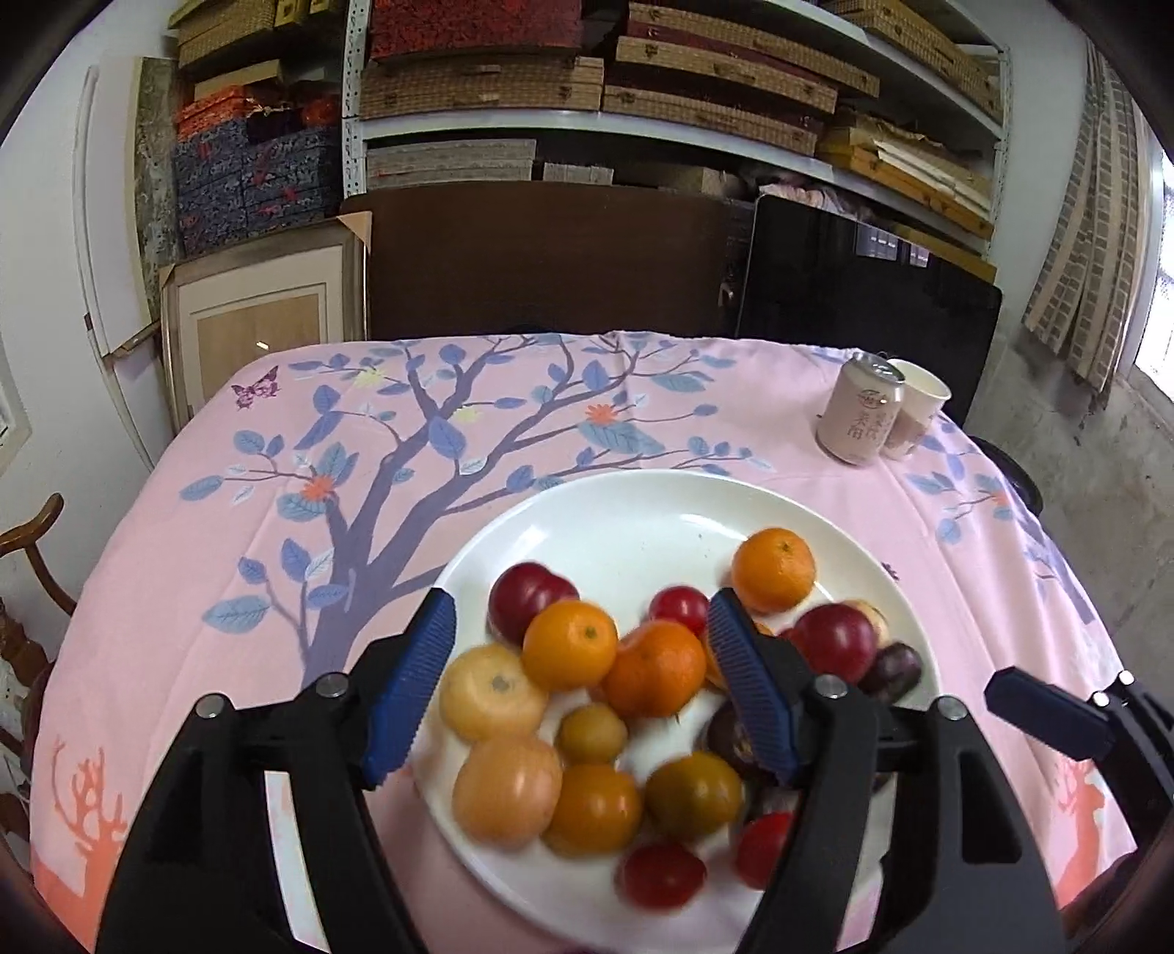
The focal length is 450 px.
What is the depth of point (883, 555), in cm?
27.4
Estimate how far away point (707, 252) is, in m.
0.93
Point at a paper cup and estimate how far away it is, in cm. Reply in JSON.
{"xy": [923, 395], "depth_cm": 31.5}
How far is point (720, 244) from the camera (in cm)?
92.0
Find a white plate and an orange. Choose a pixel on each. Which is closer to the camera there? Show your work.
White plate: at (625, 534), depth ~ 25.8 cm
Orange: at (572, 641), depth ~ 15.7 cm
Compare the depths: 15.7 < 25.8
Answer: orange
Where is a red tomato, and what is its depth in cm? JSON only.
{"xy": [654, 866], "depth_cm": 11.1}
